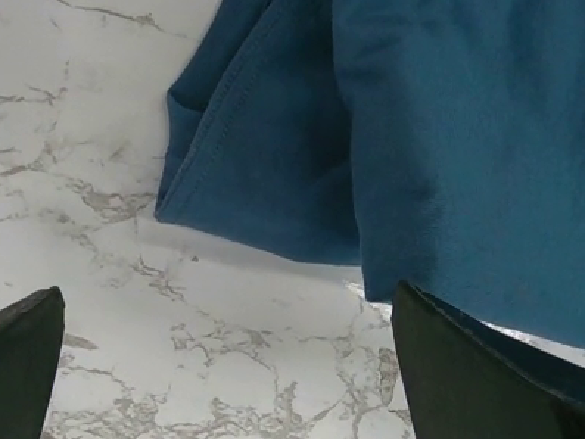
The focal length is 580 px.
(1) I want the one farther from the camera, point 89,137 or point 553,380. Answer in a sentence.
Solution: Of point 89,137 and point 553,380, the camera is farther from point 89,137.
(2) By how much does the camera's distance to point 95,307 exceed its distance to point 562,206? No need to be exact. Tell me briefly.
Solution: Point 95,307 sits deeper in the scene than point 562,206, by 31mm.
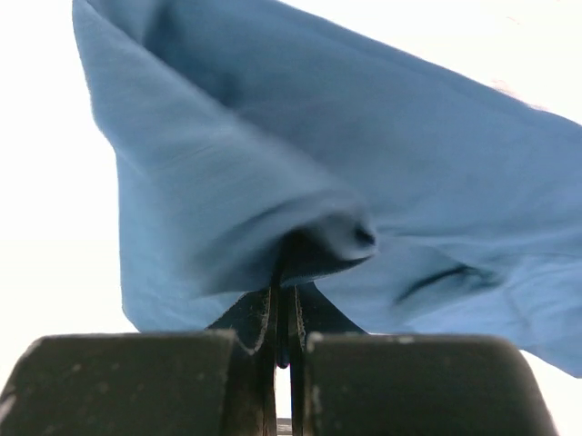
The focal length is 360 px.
(3) I want the one farther from the camera, point 486,35 or point 567,195. Answer in a sentence.
Solution: Of point 486,35 and point 567,195, the camera is farther from point 567,195.
(4) By how much does the camera's distance to point 169,151 exceed its distance to point 495,340? No need to be exact. Tell me briefly.
Solution: Point 169,151 sits deeper in the scene than point 495,340, by 140mm.
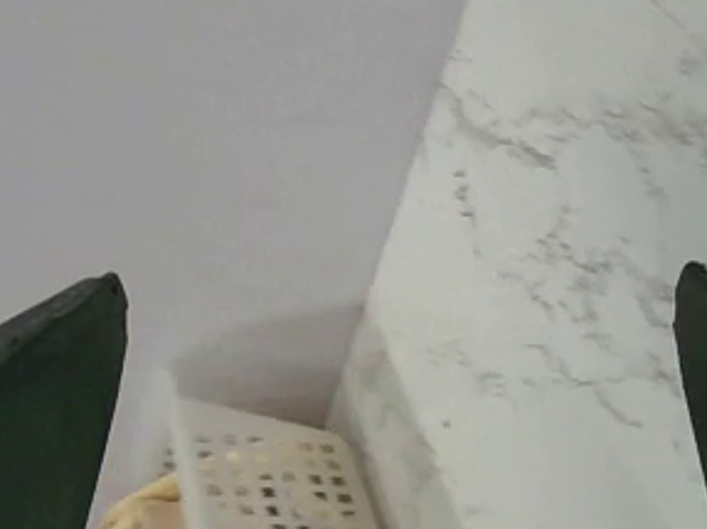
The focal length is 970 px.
(5) I want the one farther from the camera, point 70,370 or point 319,333. Answer in a sentence.
Solution: Of point 70,370 and point 319,333, the camera is farther from point 319,333.
(6) By how much does the camera's distance to point 291,404 exceed its distance to point 208,257? No need to be exact. Tell me briefly.
Solution: Point 291,404 sits deeper in the scene than point 208,257, by 92mm.
